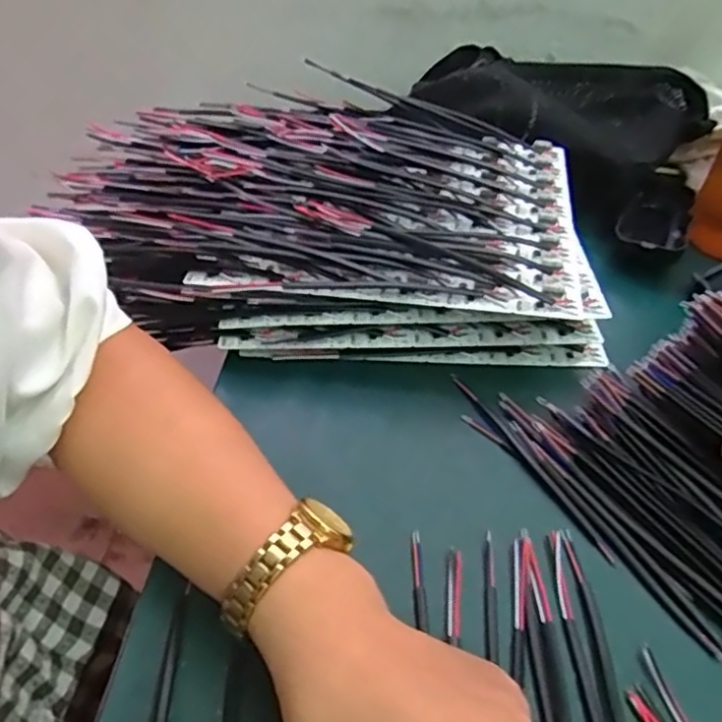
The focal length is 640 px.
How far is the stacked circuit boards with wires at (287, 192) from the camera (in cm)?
45.8
